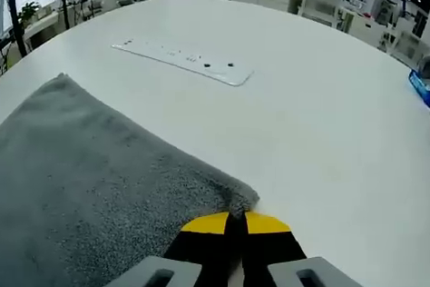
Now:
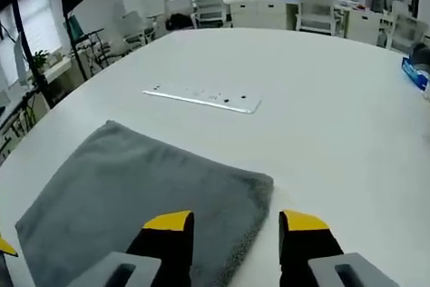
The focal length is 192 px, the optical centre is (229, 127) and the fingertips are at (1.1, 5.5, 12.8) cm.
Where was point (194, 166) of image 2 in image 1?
[143, 147]
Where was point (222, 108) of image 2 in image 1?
[202, 74]
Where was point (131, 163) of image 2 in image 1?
[65, 130]
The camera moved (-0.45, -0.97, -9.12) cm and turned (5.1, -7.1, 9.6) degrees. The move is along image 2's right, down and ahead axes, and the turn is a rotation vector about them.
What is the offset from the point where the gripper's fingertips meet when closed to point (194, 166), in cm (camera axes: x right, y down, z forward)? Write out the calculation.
In image 1: (143, 147)
Lens distortion: too large to triangulate
Estimated depth: about 25.5 cm
Right of the camera: about -4.8 cm
Down from the camera: about 5.4 cm
Offset = (right, down, depth) - fingertips = (-4.8, 5.4, 25.5) - (1.1, 5.5, 12.8) = (-5.9, -0.1, 12.7) cm
Between the fingers? no
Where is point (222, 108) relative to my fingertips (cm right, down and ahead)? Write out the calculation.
In image 1: (202, 74)
Lens distortion: too large to triangulate
Estimated depth: about 34.9 cm
Right of the camera = (x - centre x) * depth / focal length = (222 - 229) * 34.9 / 192 = -1.3 cm
Down from the camera = (y - centre y) * depth / focal length = (108 - 127) * 34.9 / 192 = -3.5 cm
Offset = (right, down, depth) - fingertips = (-1.3, -3.5, 34.9) - (1.1, 5.5, 12.8) = (-2.4, -9.0, 22.1) cm
Between the fingers? no
